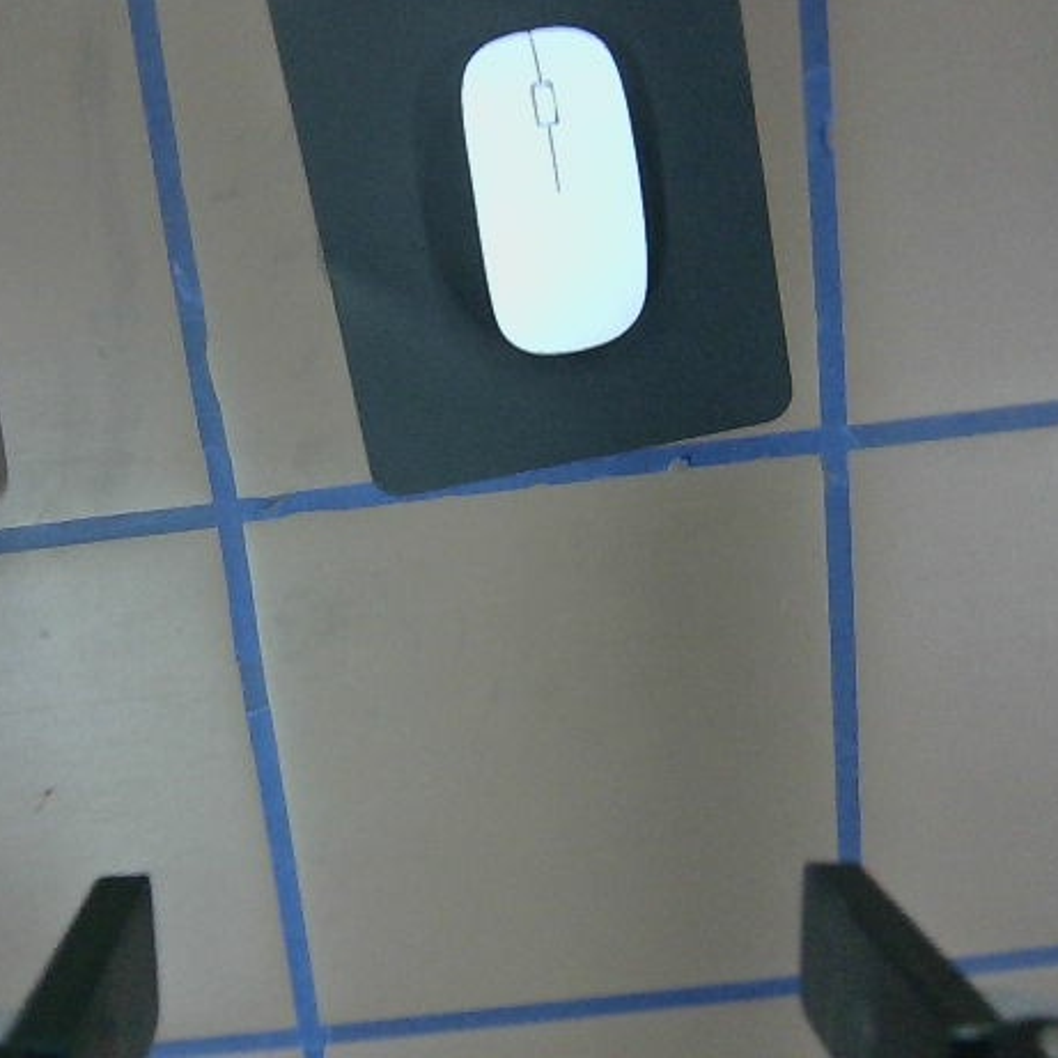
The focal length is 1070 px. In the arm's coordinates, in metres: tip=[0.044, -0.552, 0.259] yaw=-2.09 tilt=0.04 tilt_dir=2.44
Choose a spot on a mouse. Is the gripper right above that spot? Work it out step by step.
Mouse: at (542, 99)
Where the gripper would land: (432, 564)
Offset right in the image ~ 0.039 m
Offset up in the image ~ 0.167 m
Image right, in the arm's axes = (cos(yaw), sin(yaw)) = (cos(-2.09), sin(-2.09)) = (-0.496, -0.868)
Image up, in the arm's axes = (-sin(yaw), cos(yaw)) = (0.868, -0.496)
Move = offset right * image right + offset up * image up = 0.039 * (-0.496, -0.868) + 0.167 * (0.868, -0.496) = (0.126, -0.117) m
New position = tip + move = (0.044, -0.552) + (0.126, -0.117) = (0.170, -0.669) m
Length of the move = sqrt(0.126**2 + (-0.117)**2) = 0.172 m
Lined up (within 0.02 m)? 0.172 >= 0.02, so no
